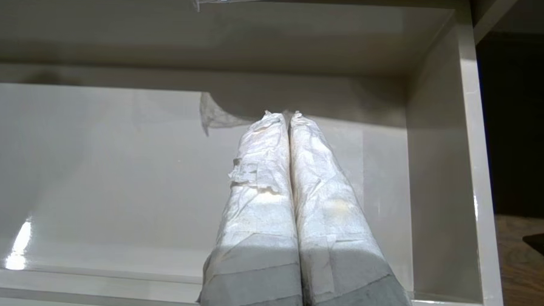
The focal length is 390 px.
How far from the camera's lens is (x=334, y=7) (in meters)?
0.35

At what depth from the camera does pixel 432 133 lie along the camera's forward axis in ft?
1.21

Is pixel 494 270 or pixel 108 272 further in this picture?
pixel 108 272

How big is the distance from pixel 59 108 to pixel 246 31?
24.1 centimetres

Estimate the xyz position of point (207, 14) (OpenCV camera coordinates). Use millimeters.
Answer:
(-63, -134, 378)

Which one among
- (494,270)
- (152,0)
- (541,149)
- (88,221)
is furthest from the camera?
(541,149)

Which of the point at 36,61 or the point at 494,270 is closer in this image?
the point at 494,270

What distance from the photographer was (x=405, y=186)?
1.424 ft

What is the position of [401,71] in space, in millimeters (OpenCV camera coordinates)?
(146, -92, 451)

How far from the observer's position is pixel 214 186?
0.43 m

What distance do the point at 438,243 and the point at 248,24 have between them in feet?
0.88

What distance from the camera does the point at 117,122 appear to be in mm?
446

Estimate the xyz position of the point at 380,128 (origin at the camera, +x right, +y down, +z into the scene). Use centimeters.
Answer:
(12.3, -2.7, 45.1)

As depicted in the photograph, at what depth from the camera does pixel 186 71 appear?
0.47 meters

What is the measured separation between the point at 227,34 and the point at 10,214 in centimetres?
31.0

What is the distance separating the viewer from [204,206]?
1.388 feet

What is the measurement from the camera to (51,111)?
449 millimetres

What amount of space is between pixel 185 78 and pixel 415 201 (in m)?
0.29

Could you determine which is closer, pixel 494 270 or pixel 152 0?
pixel 494 270

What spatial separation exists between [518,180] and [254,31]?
2.332ft

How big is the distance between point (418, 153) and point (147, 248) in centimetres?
30.1

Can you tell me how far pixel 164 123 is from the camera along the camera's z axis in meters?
0.45

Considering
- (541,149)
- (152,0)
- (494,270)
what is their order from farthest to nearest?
1. (541,149)
2. (152,0)
3. (494,270)
